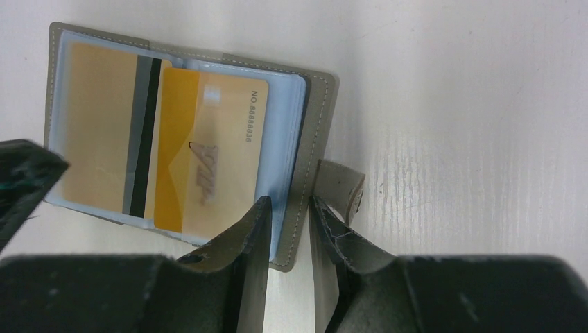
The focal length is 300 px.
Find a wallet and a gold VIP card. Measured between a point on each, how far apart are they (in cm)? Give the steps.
Wallet: pixel (133, 86), depth ≈ 15.3 cm
Gold VIP card: pixel (213, 103), depth ≈ 14.7 cm
Offset across the image ≈ 4.4 cm
Depth offset = 15.3 - 14.7 = 0.6 cm
Total distance = √(offset across the image² + depth offset²) = √(4.4² + 0.6²) = 4.4 cm
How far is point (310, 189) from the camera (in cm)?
15.1
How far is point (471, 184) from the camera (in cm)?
14.0
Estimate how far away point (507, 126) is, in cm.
13.5
